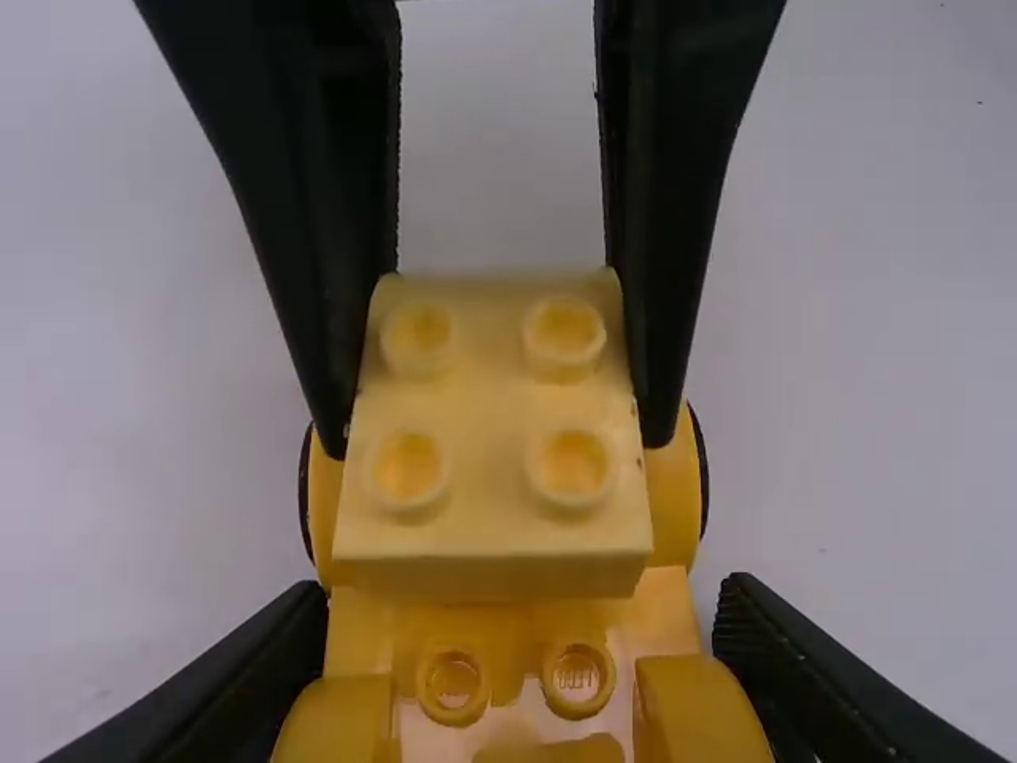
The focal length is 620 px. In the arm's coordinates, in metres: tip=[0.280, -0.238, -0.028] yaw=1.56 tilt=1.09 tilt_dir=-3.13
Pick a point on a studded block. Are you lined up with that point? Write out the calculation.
Studded block: pixel (491, 477)
Spot straight below the gripper: (525, 612)
Offset right in the picture: about -0.002 m
Offset up in the picture: about 0.004 m
Picture right, in the arm's axes = (cos(yaw), sin(yaw)) = (cos(1.56), sin(1.56)) = (0.011, 1.000)
Picture up, in the arm's axes = (-sin(yaw), cos(yaw)) = (-1.000, 0.011)
Move = offset right * picture right + offset up * picture up = -0.002 * (0.011, 1.000) + 0.004 * (-1.000, 0.011) = (-0.004, -0.002) m
Target = tip + move = (0.280, -0.238) + (-0.004, -0.002) = (0.276, -0.240) m
Length of the move = sqrt((-0.004)^2 + (-0.002)^2) = 0.004 m
Lined up (within 0.02 m)? 0.004 < 0.02, so yes
